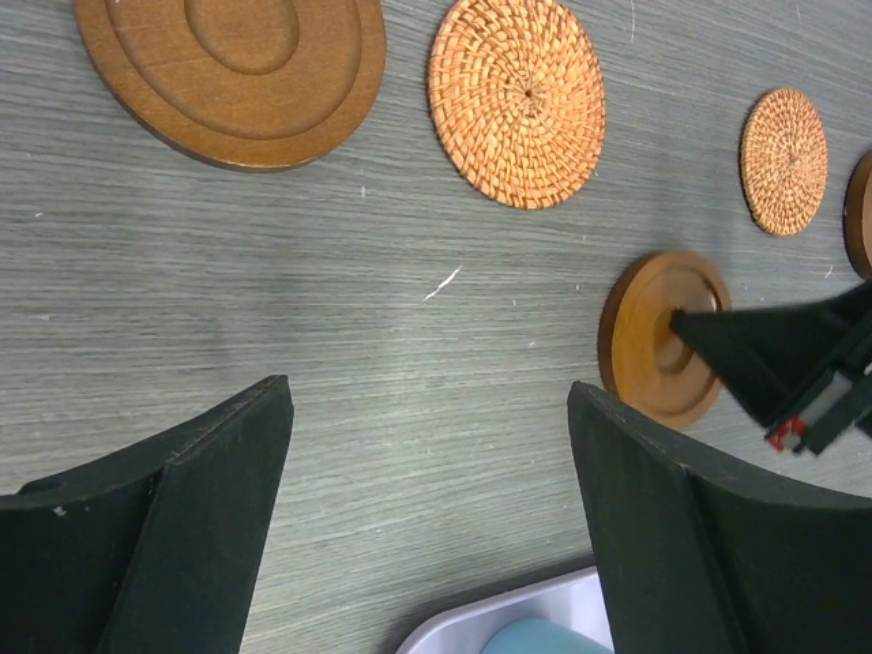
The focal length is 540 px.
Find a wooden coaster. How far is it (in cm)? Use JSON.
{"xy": [252, 85], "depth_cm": 19.8}
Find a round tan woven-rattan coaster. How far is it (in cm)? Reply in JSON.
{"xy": [515, 81], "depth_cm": 25.7}
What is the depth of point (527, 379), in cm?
28.0
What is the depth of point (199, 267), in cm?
20.2
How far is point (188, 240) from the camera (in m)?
0.200
